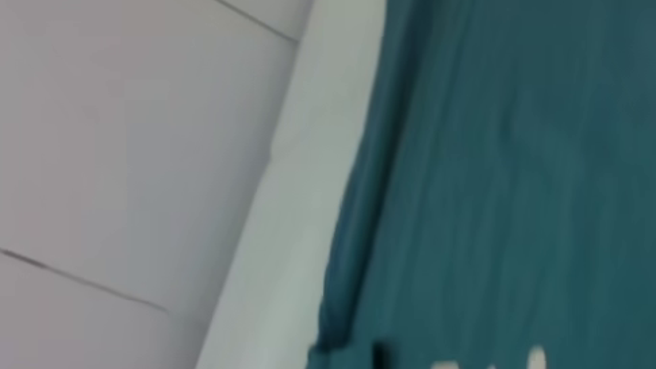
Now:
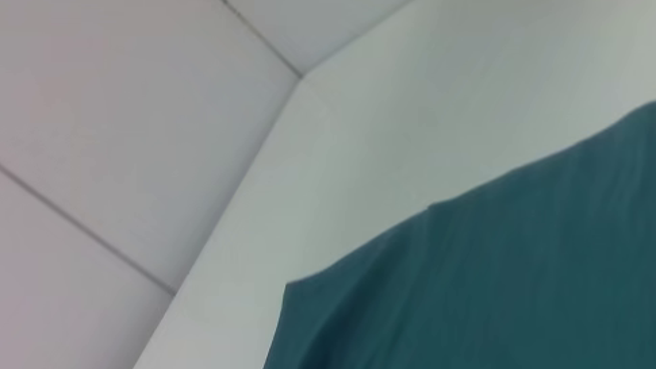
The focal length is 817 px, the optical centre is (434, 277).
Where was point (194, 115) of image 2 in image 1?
out of view
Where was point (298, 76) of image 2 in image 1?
out of view
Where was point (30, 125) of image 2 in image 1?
out of view
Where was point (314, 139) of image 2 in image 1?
out of view
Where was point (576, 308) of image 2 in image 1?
out of view
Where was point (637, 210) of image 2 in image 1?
out of view
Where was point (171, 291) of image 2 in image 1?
[297, 47]
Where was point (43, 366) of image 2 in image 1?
[209, 124]
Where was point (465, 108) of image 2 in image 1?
out of view
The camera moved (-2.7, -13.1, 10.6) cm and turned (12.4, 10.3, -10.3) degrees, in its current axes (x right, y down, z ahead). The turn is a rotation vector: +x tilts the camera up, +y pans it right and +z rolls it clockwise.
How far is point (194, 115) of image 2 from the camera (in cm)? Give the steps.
Match in image 1: out of view, so can't triangulate
Estimated depth ≈ 103.9 cm
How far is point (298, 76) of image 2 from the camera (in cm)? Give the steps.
Match in image 1: out of view, so can't triangulate
Estimated depth ≈ 116.3 cm
